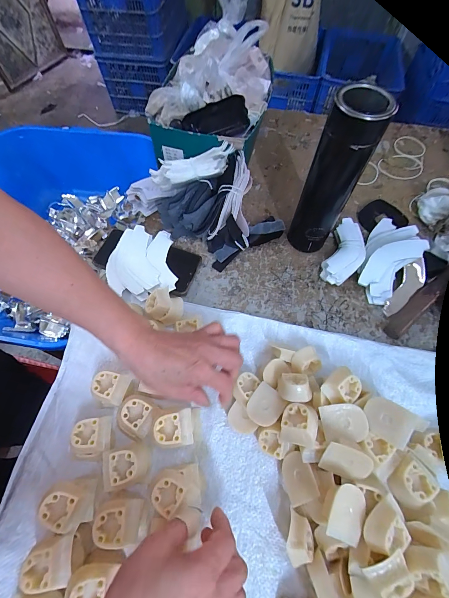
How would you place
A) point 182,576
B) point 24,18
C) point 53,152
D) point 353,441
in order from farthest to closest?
point 24,18
point 53,152
point 353,441
point 182,576

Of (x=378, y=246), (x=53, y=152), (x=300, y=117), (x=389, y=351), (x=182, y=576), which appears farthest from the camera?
(x=53, y=152)

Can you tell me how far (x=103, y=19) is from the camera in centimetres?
141.1

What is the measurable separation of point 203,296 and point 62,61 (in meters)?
2.556

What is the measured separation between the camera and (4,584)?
28.1cm

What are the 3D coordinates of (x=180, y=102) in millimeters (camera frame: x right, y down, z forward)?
(-74, -331, 467)

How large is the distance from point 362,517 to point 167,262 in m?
0.393

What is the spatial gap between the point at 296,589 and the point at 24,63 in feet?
9.195

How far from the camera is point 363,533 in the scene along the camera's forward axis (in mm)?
258

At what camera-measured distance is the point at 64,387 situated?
36.7cm

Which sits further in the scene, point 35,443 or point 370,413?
point 35,443

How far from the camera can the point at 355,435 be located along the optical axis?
0.298 metres

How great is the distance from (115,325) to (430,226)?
0.541 meters

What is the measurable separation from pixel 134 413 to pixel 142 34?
1863mm

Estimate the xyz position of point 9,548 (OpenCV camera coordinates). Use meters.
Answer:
(-0.227, 0.264, 0.293)

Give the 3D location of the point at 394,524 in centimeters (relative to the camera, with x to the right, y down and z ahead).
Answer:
(15.5, 20.5, 25.2)

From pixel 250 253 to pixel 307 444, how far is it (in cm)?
29.5

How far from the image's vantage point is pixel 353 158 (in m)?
0.333

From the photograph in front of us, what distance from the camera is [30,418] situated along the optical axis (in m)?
0.511

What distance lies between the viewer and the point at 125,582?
0.632ft

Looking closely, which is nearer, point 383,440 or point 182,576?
point 182,576

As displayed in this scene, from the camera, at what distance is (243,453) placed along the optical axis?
0.339 metres

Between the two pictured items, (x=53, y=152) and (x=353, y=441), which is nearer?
(x=353, y=441)
